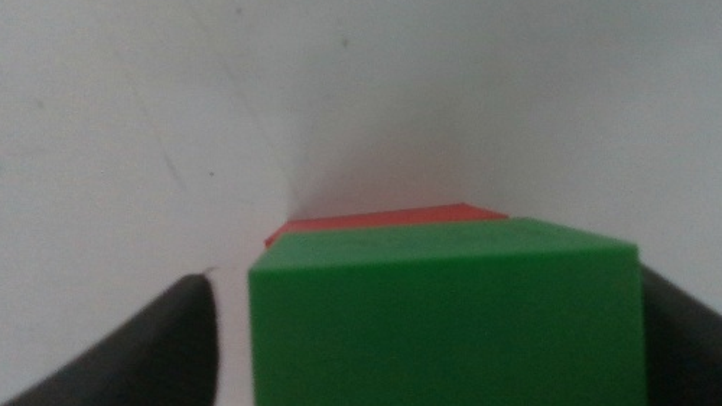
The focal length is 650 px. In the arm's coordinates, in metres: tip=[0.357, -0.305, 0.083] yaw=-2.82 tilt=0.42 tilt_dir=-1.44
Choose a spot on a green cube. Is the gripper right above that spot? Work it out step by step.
Green cube: at (441, 315)
Where the gripper would land: (417, 309)
Error right in the picture ~ 0.000 m
Error up in the picture ~ 0.006 m
Picture right, in the arm's axes = (cos(yaw), sin(yaw)) = (cos(-2.82), sin(-2.82)) = (-0.949, -0.316)
Picture up, in the arm's axes = (-sin(yaw), cos(yaw)) = (0.316, -0.949)
Move = error right * picture right + error up * picture up = 0.000 * (-0.949, -0.316) + 0.006 * (0.316, -0.949) = (0.002, -0.006) m
Goal = tip + move = (0.357, -0.305) + (0.002, -0.006) = (0.359, -0.311) m
Distance to move = sqrt(0.002**2 + (-0.006)**2) = 0.006 m
Lined up (within 0.02 m)? 0.006 < 0.02, so yes
